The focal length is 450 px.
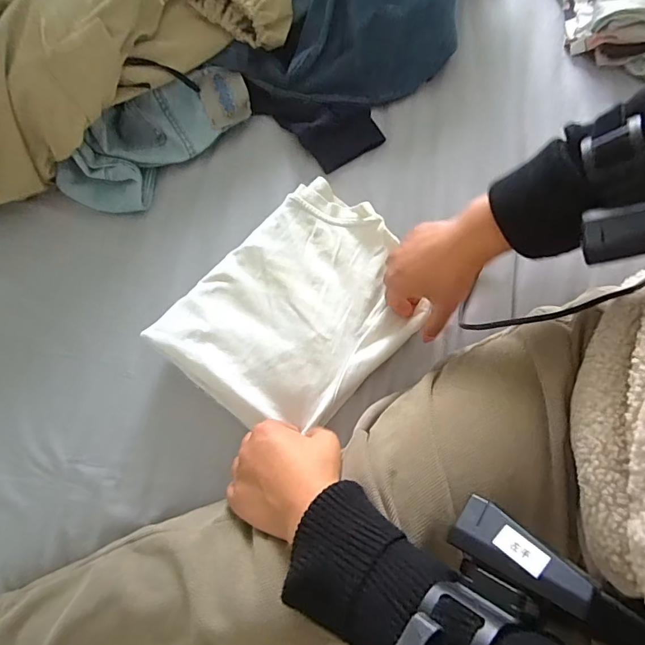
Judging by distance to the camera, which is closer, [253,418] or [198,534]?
[198,534]

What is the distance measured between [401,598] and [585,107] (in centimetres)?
61.1

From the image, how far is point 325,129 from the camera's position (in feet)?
1.90

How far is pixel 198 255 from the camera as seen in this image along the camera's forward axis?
1.863ft

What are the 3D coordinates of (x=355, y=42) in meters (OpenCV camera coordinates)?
(0.041, -0.348, 0.558)

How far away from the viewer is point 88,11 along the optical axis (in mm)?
461

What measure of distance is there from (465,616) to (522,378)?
0.20 metres

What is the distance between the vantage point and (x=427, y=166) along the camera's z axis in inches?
22.60

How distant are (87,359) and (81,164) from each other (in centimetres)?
24.1

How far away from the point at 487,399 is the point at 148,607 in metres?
0.30

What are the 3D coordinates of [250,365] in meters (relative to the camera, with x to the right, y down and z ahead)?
(-0.072, 0.043, 0.449)

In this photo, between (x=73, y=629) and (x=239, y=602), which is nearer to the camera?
(x=239, y=602)

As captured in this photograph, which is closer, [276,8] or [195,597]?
[195,597]

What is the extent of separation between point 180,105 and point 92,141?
118 mm

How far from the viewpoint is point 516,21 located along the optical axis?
0.62 m

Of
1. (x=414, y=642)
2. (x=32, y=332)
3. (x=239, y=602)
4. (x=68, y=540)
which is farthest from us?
(x=32, y=332)

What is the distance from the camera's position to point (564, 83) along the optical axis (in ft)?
1.92

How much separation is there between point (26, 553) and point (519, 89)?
0.77 metres

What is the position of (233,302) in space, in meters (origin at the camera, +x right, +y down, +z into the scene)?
(-0.094, -0.021, 0.472)

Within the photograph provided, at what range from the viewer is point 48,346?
480 millimetres

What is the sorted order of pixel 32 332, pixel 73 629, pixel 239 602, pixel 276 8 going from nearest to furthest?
pixel 239 602, pixel 73 629, pixel 32 332, pixel 276 8

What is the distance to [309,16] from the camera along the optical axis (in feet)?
1.89

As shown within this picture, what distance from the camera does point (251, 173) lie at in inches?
23.41
